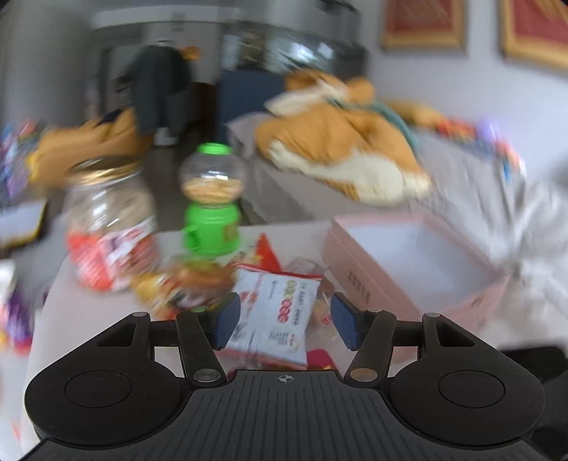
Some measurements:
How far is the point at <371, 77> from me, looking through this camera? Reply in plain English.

The camera sees the point at <371, 77> at a depth of 1.521 m.

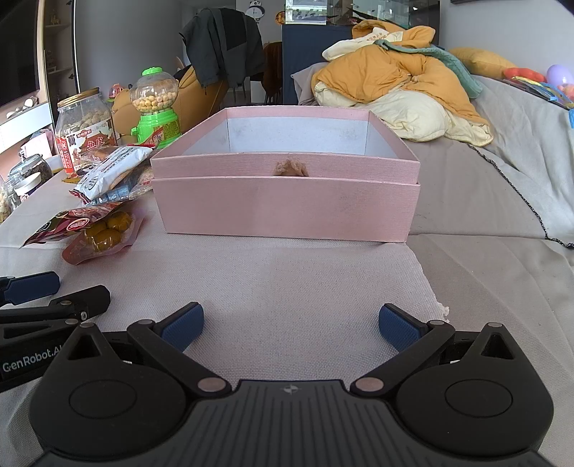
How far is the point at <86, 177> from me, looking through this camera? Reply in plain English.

The camera sees the point at <86, 177> at a depth of 0.245 m.

